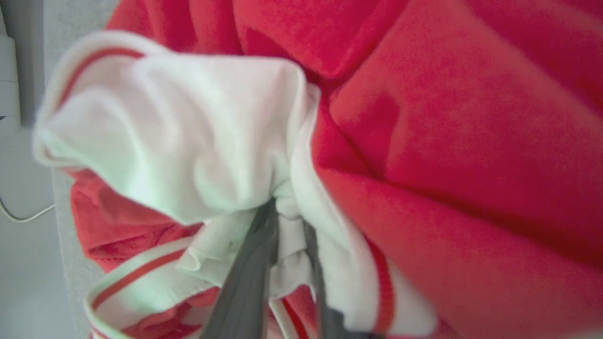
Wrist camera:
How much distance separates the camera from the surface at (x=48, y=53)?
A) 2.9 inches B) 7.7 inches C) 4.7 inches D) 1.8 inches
C)

